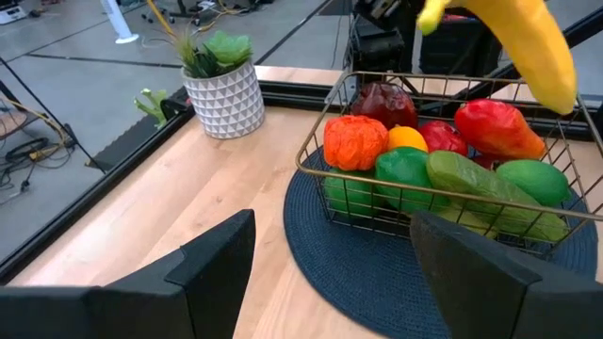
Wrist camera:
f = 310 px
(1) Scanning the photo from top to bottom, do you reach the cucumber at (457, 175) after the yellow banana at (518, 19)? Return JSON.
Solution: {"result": "yes"}
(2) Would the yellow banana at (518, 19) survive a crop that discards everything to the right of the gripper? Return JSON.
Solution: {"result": "no"}
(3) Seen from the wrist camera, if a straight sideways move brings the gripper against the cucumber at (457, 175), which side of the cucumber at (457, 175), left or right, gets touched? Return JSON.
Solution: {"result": "left"}
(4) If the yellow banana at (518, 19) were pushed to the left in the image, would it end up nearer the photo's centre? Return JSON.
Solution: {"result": "yes"}
